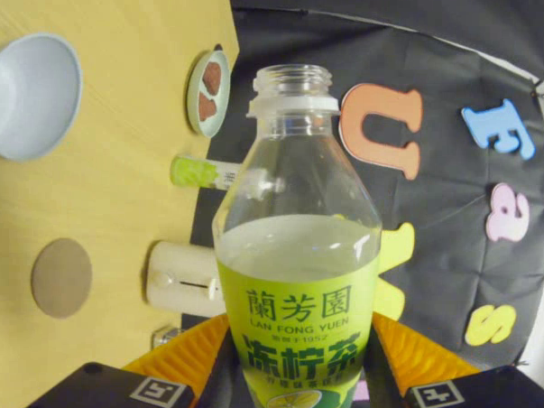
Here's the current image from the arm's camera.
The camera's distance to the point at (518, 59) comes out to 71.5 centimetres.
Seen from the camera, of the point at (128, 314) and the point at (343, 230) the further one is the point at (128, 314).
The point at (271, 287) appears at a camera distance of 9.3 centimetres.
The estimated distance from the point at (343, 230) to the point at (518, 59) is 136.1 centimetres.
